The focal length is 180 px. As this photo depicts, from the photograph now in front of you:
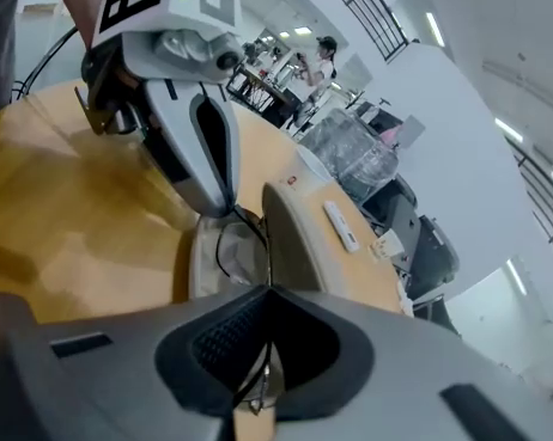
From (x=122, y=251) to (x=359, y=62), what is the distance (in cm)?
491.9

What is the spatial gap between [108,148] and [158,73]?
0.115 meters

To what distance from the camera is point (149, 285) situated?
0.111m

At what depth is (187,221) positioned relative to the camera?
0.529ft

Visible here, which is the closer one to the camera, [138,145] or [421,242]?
[138,145]

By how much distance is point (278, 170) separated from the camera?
14.84 inches

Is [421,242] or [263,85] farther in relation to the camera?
[263,85]

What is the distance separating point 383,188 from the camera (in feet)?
5.096

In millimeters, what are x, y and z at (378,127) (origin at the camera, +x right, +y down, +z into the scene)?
(1578, -1381, 2347)

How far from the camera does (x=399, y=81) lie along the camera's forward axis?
8.121 feet

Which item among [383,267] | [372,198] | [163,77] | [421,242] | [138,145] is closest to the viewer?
[163,77]

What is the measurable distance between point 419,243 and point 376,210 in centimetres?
50.5

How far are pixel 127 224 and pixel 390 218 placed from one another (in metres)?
0.906

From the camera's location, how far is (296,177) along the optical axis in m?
0.244

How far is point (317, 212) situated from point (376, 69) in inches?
187.76

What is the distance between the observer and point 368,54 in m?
2.758

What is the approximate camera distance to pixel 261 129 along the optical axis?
1.537 ft

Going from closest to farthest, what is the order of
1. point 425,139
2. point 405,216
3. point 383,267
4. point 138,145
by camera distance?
point 138,145
point 383,267
point 405,216
point 425,139

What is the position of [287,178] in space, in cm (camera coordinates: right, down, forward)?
(1.6, -5.9, 25.1)

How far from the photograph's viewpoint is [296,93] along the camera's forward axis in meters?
1.787

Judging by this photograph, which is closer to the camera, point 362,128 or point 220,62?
point 220,62

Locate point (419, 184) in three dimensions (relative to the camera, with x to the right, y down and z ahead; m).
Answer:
(1.717, -0.388, 1.840)

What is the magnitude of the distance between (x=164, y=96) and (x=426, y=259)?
1.630 m
